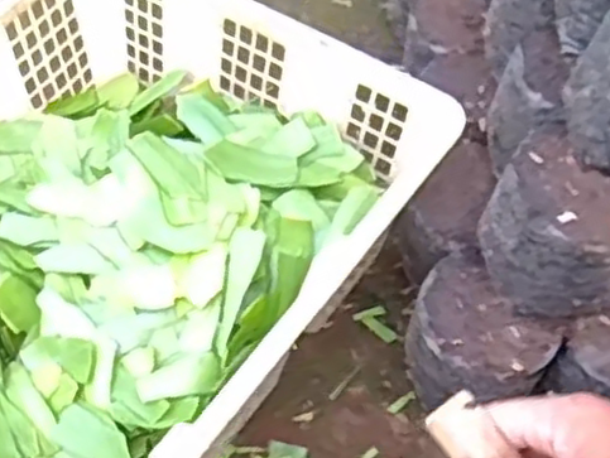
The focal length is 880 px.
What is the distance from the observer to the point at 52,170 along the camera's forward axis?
2.105 ft

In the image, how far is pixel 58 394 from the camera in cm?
58.9

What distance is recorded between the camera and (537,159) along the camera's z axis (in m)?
0.571

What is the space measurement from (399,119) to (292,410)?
0.752 ft

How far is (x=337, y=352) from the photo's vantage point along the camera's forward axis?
0.693m

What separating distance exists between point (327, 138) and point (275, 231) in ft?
0.337

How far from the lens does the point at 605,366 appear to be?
596 millimetres

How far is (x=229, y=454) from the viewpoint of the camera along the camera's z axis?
642mm

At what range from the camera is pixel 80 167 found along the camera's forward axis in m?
0.668

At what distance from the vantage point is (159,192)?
2.025 feet

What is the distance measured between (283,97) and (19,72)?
0.218m

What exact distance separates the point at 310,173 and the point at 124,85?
0.789ft

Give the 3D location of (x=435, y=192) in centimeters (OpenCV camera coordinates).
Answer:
(9.4, -2.7, 67.8)

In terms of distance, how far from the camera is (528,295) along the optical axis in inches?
23.40

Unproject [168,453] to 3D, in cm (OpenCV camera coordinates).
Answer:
(-7.6, 12.5, 47.9)

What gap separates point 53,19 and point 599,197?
0.436 meters

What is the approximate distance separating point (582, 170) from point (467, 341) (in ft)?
0.426

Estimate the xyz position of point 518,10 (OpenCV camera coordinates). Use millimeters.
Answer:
(150, -157, 674)
